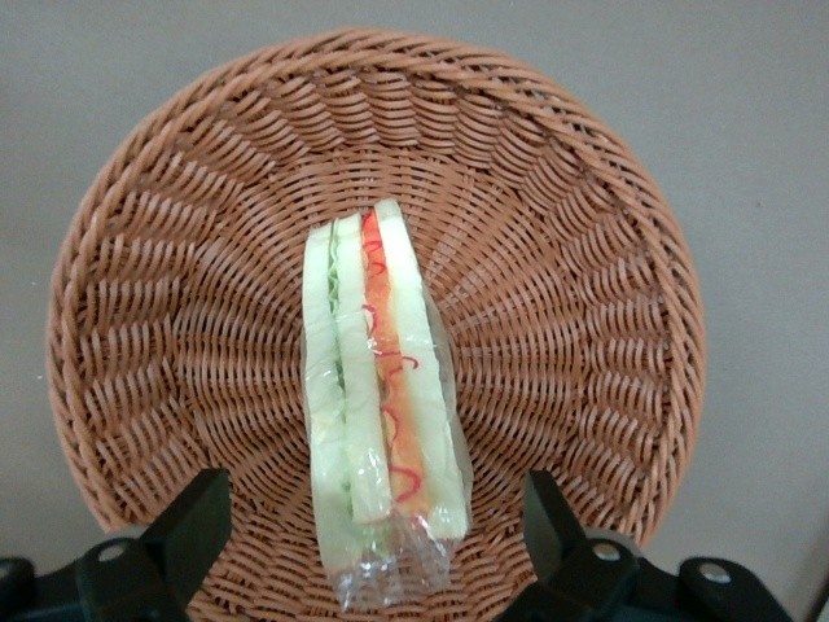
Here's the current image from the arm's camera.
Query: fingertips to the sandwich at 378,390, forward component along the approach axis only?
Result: 0.011m
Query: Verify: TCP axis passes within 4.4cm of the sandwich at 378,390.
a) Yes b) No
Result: a) Yes
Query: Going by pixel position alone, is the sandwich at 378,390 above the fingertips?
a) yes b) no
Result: a) yes
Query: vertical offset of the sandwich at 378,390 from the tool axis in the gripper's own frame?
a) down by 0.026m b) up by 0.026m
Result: b) up by 0.026m
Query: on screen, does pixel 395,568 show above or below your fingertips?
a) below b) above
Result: a) below
